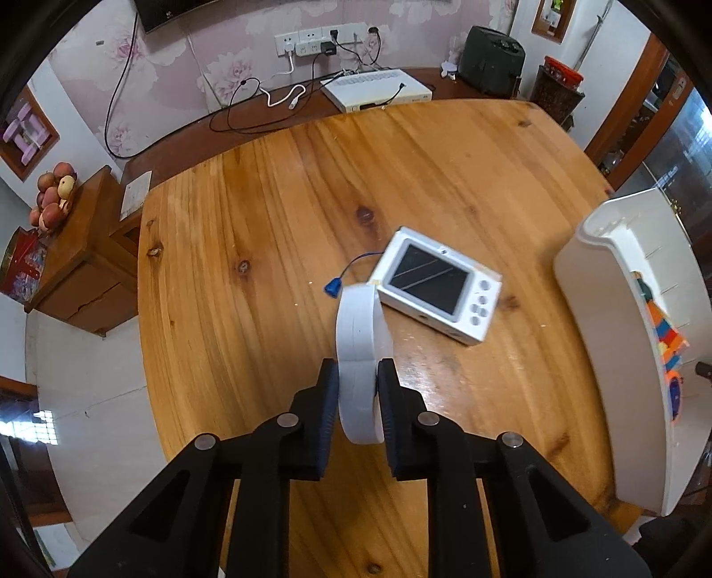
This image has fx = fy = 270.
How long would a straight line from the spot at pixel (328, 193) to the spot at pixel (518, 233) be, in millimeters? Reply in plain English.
The spot at pixel (518, 233) lies at a distance from the spot at pixel (328, 193) of about 187 mm.

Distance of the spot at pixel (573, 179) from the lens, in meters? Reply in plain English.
In camera coordinates, the spot at pixel (573, 179) has a depth of 0.262 m.

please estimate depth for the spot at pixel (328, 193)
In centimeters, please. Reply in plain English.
The estimated depth of the spot at pixel (328, 193) from the camera is 24.2 cm.

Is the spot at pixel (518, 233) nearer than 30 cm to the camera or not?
Yes

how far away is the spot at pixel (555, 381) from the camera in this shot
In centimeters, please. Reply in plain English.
The spot at pixel (555, 381) has a depth from the camera of 18.0 cm.

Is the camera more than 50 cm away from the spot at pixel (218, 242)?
No

